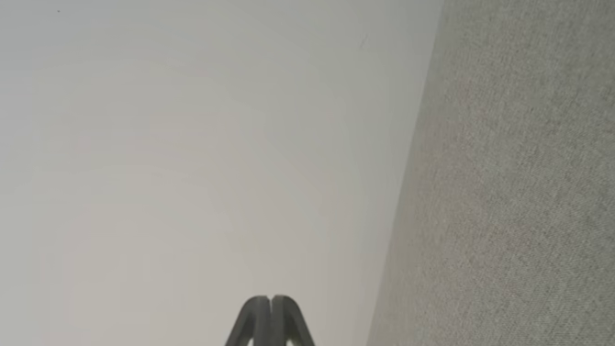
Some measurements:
Which sits closer to the camera, the spot at (100, 319) or the spot at (404, 239), in this frame?
[A] the spot at (404, 239)
[B] the spot at (100, 319)

[A]

Estimate how far from the lens the spot at (272, 156) is.
[A] 471.9 cm
[B] 121.8 cm
[C] 61.9 cm
[D] 239.7 cm

[C]

how far is the spot at (4, 84) from the spot at (272, 156) in real life
[A] 240.0 cm
[B] 125.6 cm
[C] 65.7 cm
[D] 34.4 cm

[D]

